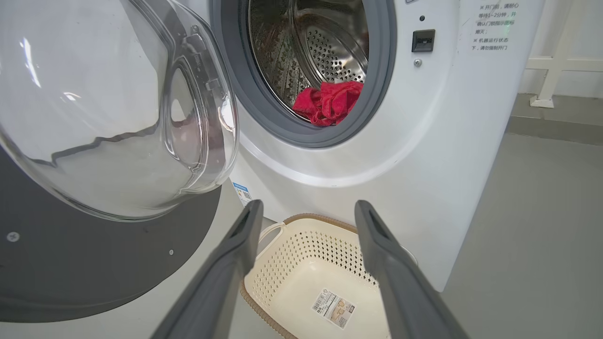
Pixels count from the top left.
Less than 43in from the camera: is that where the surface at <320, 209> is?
Yes

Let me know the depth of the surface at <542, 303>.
Approx. 44.7cm

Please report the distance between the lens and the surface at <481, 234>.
Approx. 60.2cm

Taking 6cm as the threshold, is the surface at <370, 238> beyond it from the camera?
Yes

